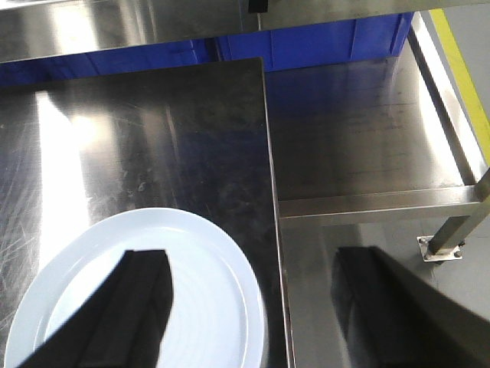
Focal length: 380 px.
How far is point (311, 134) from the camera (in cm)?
90.5
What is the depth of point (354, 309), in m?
0.091
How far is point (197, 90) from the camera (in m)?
0.425
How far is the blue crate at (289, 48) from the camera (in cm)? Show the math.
True span ~ 45.9 cm
Opposite edges: (219, 57), (407, 33)
Apparent span = sqrt((407 - 219)**2 + (57 - 33)**2) = 190 px
Distance from the camera = focal length * true span / apparent span = 380 * 45.9 / 190 = 91.8 cm
